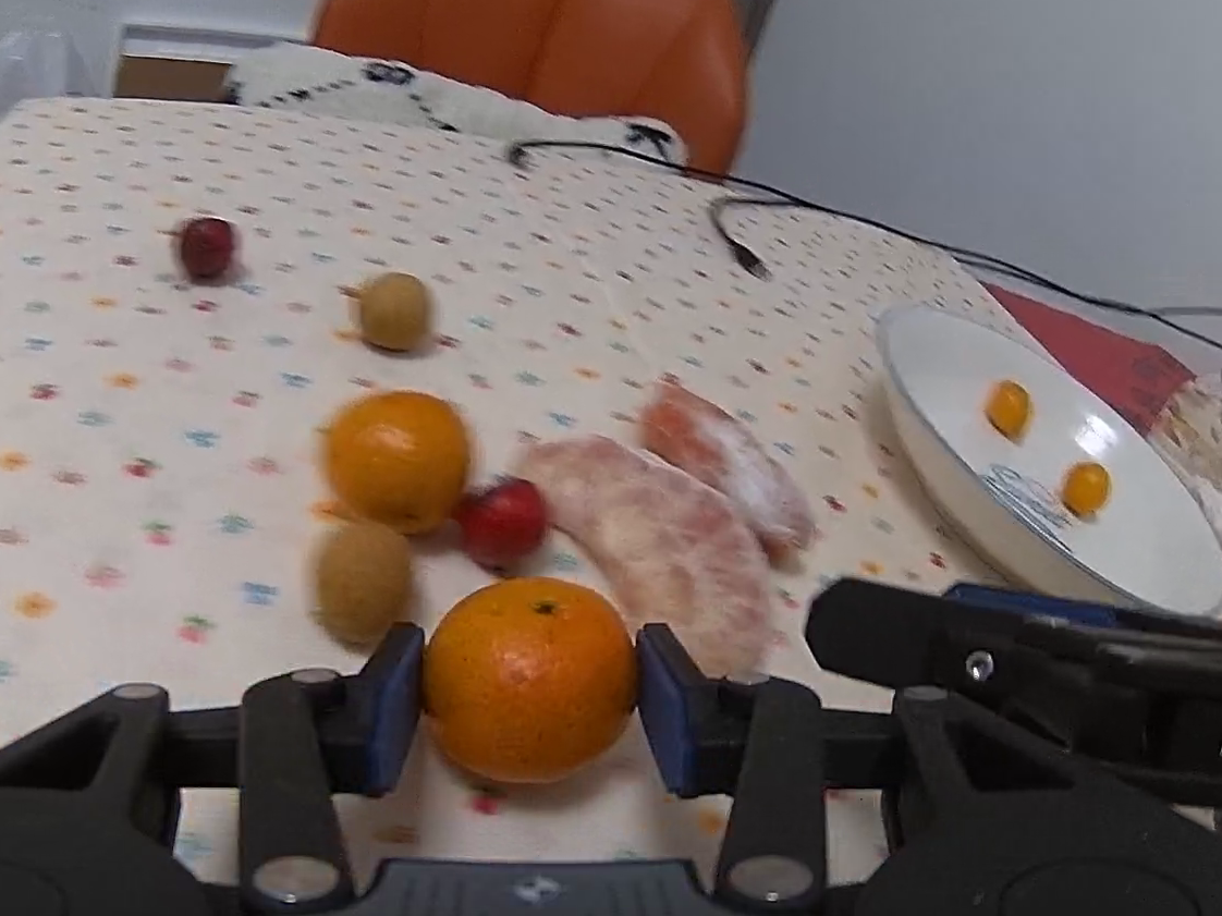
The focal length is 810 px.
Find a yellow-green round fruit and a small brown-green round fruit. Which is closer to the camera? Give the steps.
Yellow-green round fruit: pixel (396, 312), depth ~ 26.2 cm
Small brown-green round fruit: pixel (366, 578), depth ~ 17.1 cm
Comparison: 17.1 < 26.2
Answer: small brown-green round fruit
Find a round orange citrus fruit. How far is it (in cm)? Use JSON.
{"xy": [529, 676], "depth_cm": 13.6}
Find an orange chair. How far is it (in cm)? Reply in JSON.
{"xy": [544, 17], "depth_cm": 81.5}
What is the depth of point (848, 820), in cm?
17.3
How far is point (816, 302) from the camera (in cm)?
43.1
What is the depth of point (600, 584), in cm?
21.5
